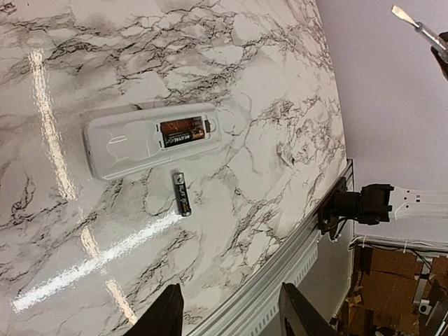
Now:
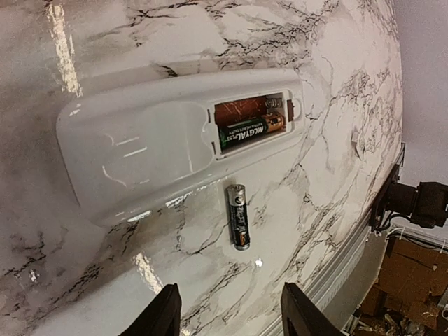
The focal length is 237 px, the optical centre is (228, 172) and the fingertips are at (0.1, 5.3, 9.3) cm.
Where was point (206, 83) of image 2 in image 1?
[156, 112]
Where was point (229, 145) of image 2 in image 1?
[169, 145]
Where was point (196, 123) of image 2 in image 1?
[151, 131]
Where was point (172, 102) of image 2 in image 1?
[139, 121]
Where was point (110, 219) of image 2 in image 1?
[109, 175]
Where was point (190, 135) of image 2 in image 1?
[148, 137]
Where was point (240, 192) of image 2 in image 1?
[180, 175]
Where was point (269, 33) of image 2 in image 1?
[197, 82]
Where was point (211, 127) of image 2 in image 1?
[158, 133]
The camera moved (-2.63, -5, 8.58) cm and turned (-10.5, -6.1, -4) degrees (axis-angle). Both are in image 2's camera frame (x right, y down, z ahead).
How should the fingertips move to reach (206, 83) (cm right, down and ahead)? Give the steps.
Same point in image 1: (156, 112)
Lens distortion: too large to triangulate
Depth ≈ 9.3 cm
Right of the camera ≈ -0.9 cm
Down from the camera ≈ -3.7 cm
Offset = (right, down, depth) - fingertips = (-0.9, -3.7, 9.3) - (0.1, 5.3, 9.3) = (-1.0, -9.0, 0.0) cm
Between the fingers? no
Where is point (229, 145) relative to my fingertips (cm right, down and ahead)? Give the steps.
Same point in image 1: (169, 145)
Lens distortion: small
Without the rotation = (169, 145) rotated by (10.5, 6.1, 4) degrees = (197, 97)
Parallax in y = 97 - 145 = -48 px
Pixels from centre = 97 - 172 = -75 px
Depth = (focal length · move down - pixels from centre · move ahead) / parallax = (237 · (-5) - (-75) · 8.58) / (-48) = (-1185 - (-643.5)) / (-48) = -541.5 / (-48) = 11.3 cm
Right of the camera = (x - centre x) · depth / focal length = (229 - 228) · 11.3 / 237 = 0.0 cm
Down from the camera = (y - centre y) · depth / focal length = (145 - 172) · 11.3 / 237 = -1.3 cm
Offset = (right, down, depth) - fingertips = (0.0, -1.3, 11.3) - (0.1, 5.3, 9.3) = (-0.1, -6.6, 2.0) cm
Between the fingers? no
